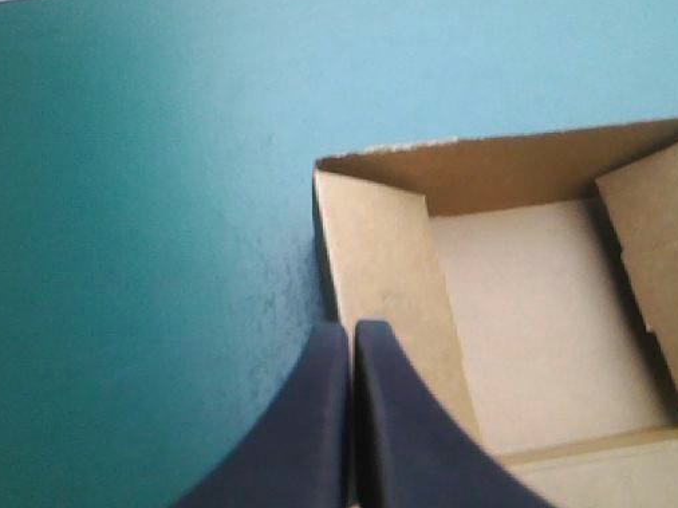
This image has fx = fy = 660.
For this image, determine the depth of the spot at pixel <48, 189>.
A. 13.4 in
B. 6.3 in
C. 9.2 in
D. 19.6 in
D.

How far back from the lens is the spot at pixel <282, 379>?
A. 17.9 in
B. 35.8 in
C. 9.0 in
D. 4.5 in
A.

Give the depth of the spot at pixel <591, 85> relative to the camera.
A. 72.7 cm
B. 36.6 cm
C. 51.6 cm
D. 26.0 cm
C.

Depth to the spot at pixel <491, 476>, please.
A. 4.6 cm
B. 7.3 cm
B.

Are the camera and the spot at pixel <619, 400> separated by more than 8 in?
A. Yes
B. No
A.

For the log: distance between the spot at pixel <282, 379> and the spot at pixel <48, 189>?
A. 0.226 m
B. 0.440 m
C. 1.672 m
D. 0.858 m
A.

